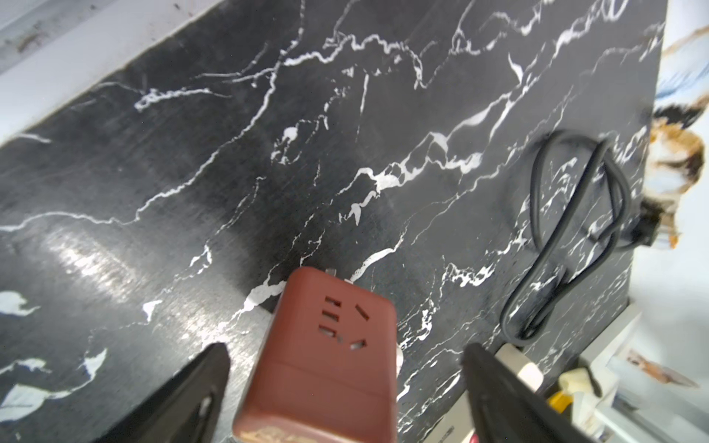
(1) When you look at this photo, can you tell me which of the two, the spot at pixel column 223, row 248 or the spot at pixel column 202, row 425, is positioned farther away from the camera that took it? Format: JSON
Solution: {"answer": "spot at pixel column 223, row 248"}
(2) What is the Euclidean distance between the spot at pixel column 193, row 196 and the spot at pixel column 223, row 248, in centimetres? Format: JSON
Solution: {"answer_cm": 2.8}
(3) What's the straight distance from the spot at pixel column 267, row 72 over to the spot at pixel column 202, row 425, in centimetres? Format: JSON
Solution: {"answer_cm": 12.7}
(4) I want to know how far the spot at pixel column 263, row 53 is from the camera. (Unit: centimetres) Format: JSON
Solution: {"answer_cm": 10.7}
